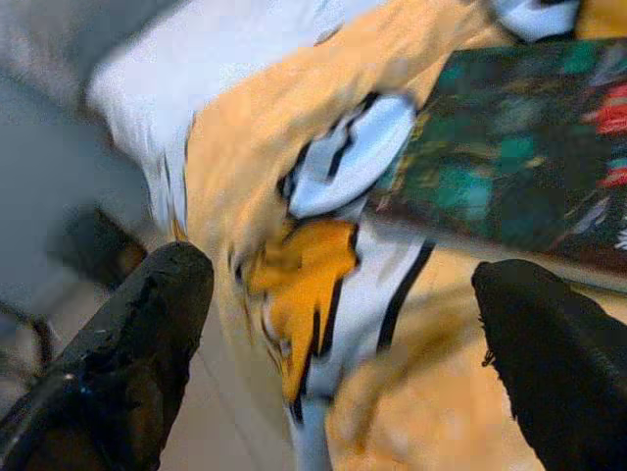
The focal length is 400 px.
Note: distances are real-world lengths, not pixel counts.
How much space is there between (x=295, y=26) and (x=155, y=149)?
0.258m

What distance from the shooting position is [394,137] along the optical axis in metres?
0.257

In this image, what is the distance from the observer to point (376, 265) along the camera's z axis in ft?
0.662

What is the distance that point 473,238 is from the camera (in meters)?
0.180

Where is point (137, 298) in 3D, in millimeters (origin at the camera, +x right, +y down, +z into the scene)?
(-31, 12, 70)

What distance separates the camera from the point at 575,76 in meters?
0.210

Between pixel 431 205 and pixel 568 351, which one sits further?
pixel 431 205

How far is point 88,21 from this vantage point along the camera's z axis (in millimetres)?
1017

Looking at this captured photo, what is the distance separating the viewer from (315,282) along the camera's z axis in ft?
0.759

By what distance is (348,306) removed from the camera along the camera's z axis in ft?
0.655

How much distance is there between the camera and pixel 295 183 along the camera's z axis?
28.9 centimetres

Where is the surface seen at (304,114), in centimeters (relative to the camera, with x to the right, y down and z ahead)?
(-0.7, -9.4, 31.4)

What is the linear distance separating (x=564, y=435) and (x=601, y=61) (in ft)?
0.710

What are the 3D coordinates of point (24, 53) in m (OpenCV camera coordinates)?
(-0.754, -0.472, 1.041)

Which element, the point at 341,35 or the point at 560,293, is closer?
the point at 560,293

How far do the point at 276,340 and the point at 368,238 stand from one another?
0.089 metres

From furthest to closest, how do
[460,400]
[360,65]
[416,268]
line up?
[360,65]
[416,268]
[460,400]

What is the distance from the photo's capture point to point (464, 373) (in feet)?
0.538

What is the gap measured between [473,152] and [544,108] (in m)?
0.042

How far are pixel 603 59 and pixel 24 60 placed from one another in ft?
4.253

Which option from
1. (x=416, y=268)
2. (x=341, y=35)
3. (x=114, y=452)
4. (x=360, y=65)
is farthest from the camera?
(x=341, y=35)

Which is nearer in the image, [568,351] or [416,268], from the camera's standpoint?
[568,351]
